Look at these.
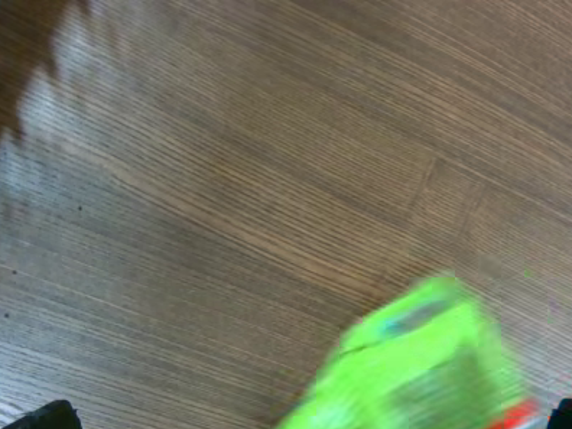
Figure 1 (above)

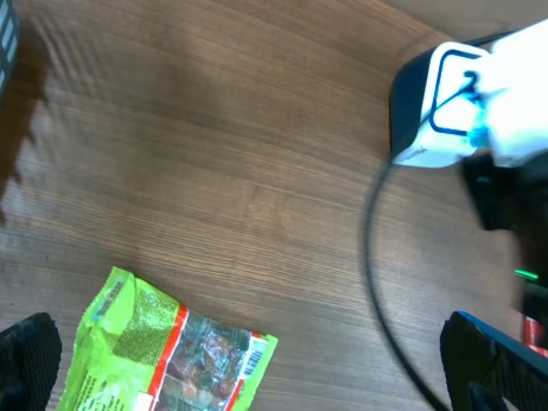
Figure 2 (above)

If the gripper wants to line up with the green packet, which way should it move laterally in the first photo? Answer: right
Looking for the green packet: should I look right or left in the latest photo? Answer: left
